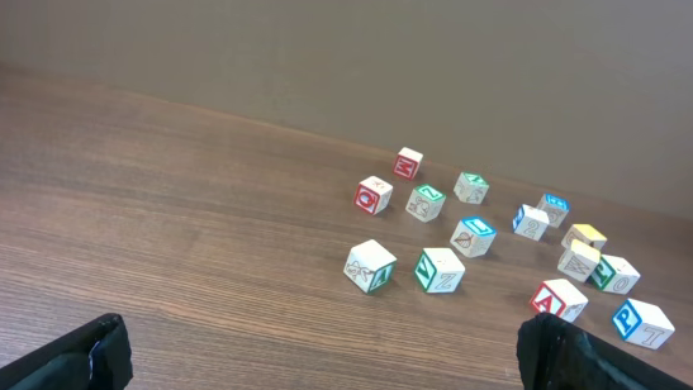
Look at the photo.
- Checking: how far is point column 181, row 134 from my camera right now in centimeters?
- about 50.9 centimetres
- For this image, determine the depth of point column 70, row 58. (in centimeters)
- about 55.1 centimetres
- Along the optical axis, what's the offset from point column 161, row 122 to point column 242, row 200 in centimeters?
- about -10.2 centimetres
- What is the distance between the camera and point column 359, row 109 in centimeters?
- about 59.9 centimetres
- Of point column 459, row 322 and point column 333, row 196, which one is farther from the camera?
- point column 333, row 196
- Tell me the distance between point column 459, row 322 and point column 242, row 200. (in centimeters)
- about 23.8 centimetres
